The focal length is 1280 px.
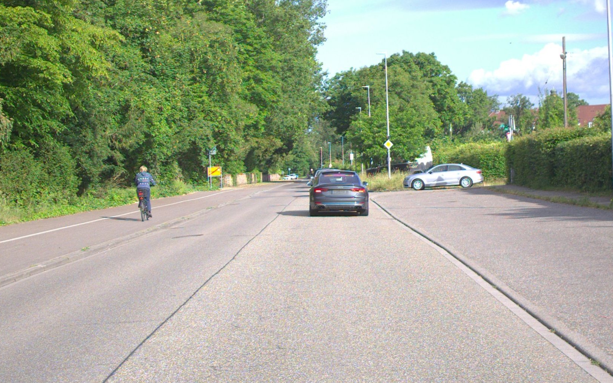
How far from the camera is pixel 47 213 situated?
40.9 m

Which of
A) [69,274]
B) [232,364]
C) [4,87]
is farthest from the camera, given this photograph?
[4,87]

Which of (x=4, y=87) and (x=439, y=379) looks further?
(x=4, y=87)

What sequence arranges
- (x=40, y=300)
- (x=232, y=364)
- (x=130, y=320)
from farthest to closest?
1. (x=40, y=300)
2. (x=130, y=320)
3. (x=232, y=364)

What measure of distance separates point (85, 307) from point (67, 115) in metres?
31.7

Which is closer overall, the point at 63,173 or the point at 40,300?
the point at 40,300

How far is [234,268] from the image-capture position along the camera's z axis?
19158mm

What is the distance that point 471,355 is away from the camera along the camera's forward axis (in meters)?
10.3

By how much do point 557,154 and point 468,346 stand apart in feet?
134

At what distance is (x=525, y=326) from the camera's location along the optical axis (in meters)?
12.3

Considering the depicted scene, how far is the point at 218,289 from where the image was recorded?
15784 mm

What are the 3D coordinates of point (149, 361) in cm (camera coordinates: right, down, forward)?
(-121, 129, 988)

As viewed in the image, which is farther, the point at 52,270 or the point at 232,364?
the point at 52,270

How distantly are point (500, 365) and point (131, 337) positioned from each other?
3.44 m

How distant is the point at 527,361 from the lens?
10.0 m

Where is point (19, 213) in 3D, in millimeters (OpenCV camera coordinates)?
(-8309, 642, 37172)

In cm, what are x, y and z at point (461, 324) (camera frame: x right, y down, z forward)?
(149, 127, 1237)

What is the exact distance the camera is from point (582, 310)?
1328 centimetres

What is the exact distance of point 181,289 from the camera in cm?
1602

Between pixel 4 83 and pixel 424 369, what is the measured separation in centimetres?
3292

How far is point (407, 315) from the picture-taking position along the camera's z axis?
13053mm

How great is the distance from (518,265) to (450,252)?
374 centimetres

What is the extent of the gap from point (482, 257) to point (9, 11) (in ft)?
71.7
